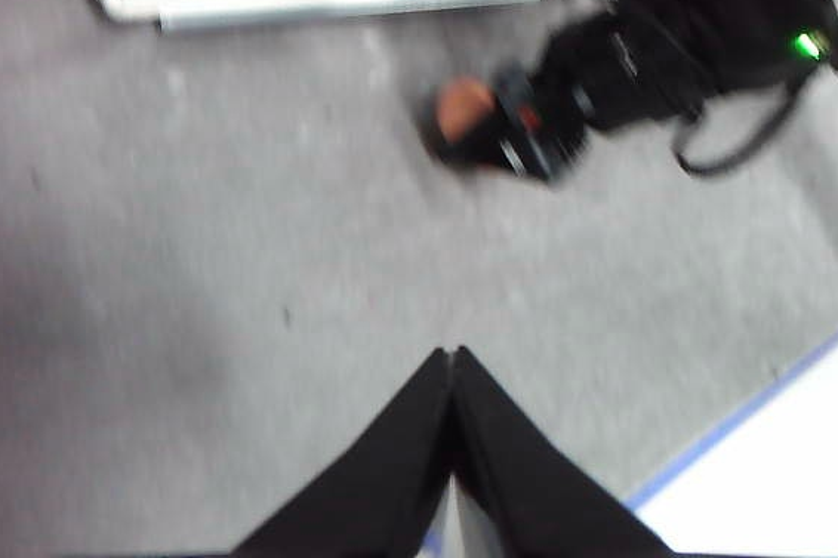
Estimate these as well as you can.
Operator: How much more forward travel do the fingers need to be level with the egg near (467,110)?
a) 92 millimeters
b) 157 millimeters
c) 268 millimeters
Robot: c
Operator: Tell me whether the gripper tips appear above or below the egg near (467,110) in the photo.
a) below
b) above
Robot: a
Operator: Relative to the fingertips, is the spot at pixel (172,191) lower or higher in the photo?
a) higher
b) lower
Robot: a
